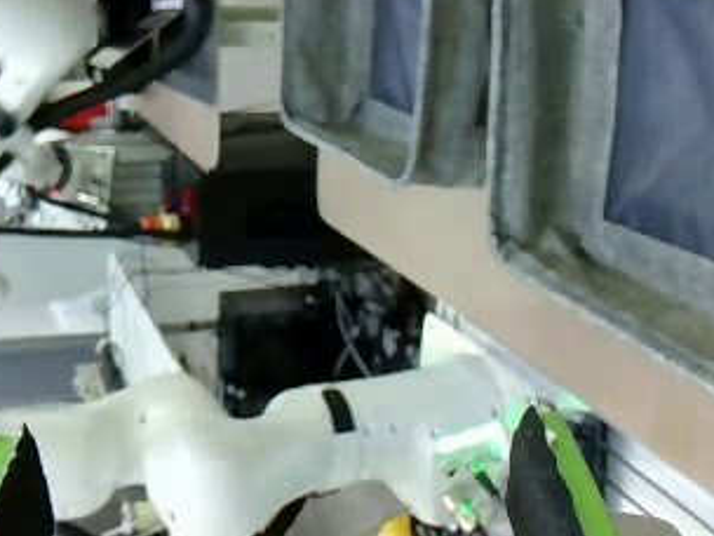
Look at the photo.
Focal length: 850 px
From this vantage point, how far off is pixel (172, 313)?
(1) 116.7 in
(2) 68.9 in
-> 1
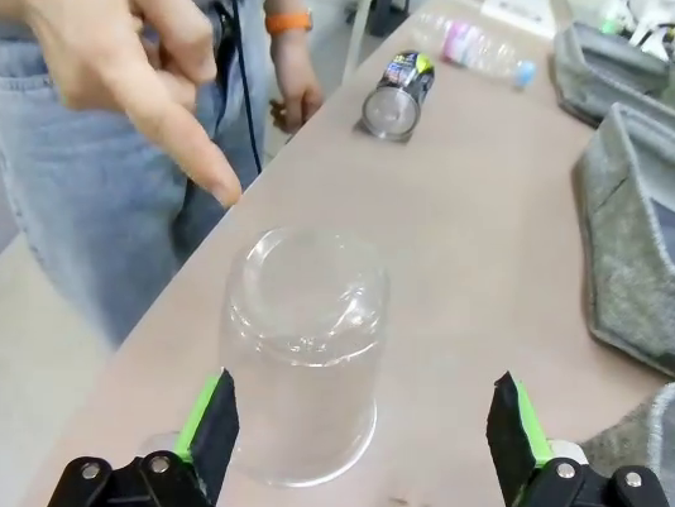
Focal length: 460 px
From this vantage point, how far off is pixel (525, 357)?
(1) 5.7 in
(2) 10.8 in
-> 2
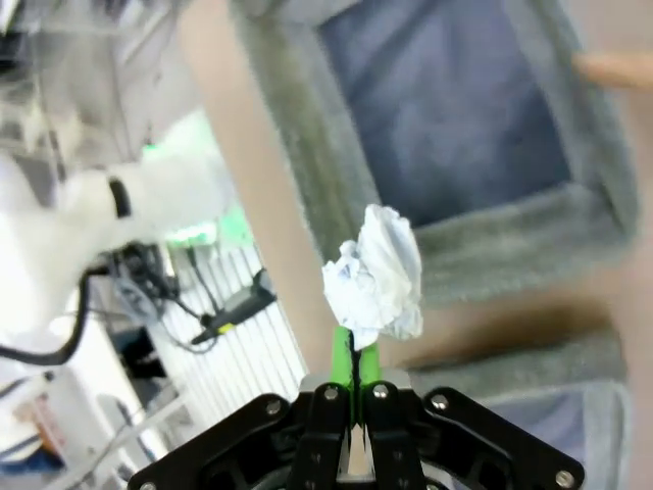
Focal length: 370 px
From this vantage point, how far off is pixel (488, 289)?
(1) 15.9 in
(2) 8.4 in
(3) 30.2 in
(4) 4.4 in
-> 2
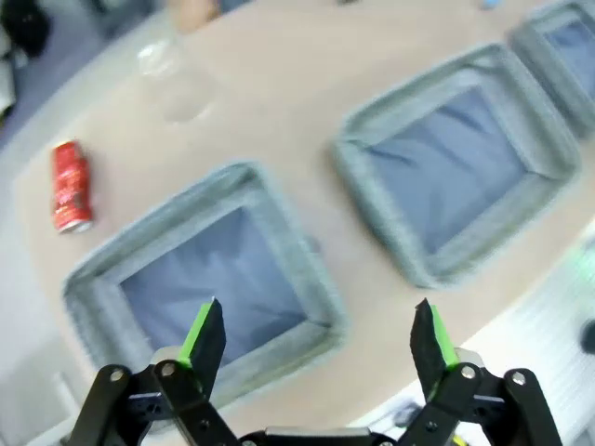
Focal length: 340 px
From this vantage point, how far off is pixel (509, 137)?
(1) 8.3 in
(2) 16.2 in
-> 2
